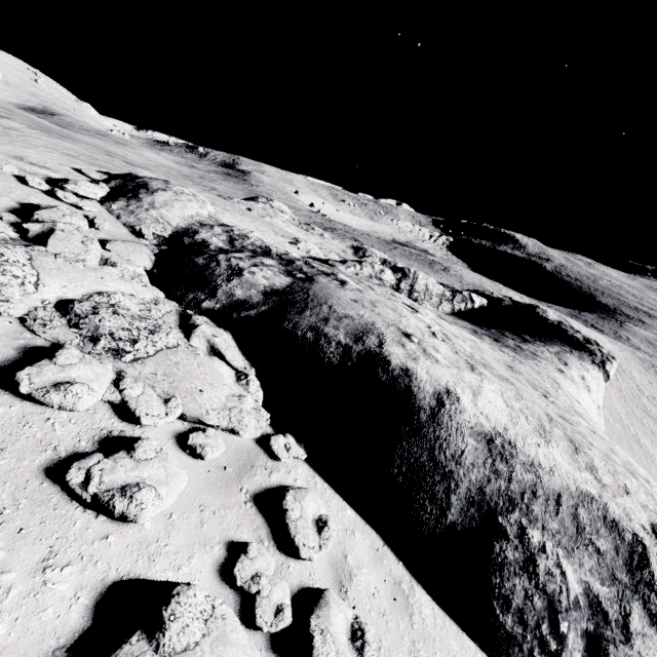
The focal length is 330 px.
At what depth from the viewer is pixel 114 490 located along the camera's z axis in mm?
3463

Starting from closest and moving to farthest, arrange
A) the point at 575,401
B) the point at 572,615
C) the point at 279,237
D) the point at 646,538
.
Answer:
the point at 572,615 → the point at 646,538 → the point at 575,401 → the point at 279,237

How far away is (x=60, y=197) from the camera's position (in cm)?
815

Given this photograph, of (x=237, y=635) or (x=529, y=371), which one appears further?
(x=529, y=371)

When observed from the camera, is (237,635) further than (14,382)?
No

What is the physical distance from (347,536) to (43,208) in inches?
348

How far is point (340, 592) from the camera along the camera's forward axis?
430 centimetres

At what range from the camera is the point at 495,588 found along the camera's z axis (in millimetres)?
5215

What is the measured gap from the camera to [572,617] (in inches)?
206

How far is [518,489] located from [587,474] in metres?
1.82

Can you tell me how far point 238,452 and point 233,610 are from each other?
2040mm

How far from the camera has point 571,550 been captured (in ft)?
18.8

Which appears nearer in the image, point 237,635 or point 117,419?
point 237,635

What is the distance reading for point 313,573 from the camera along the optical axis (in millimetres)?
4285

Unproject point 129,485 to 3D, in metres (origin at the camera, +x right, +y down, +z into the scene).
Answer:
(-2.17, 1.71, 3.59)

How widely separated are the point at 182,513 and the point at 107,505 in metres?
0.85

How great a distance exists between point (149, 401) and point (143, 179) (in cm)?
997

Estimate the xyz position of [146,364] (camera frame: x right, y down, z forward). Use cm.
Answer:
(-276, 55, 498)

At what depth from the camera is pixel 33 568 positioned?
279 cm

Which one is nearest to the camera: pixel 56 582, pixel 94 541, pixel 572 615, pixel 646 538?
pixel 56 582

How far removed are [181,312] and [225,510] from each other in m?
4.07

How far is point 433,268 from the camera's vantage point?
161 ft

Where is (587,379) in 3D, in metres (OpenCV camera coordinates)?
(12.27, 2.41, 15.55)
